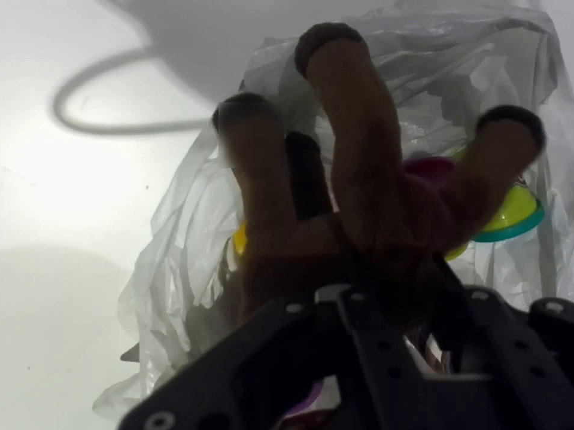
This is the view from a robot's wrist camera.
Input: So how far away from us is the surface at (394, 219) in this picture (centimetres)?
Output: ~14.4 cm
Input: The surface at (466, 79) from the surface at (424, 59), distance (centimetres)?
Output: ~2.7 cm
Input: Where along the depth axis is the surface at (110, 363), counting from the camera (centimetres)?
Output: ~29.4 cm
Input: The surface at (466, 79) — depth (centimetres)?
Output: ~23.3 cm
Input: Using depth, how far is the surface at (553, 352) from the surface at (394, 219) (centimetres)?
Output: ~5.9 cm
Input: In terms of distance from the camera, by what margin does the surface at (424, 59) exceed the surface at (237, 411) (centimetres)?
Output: ~13.9 cm
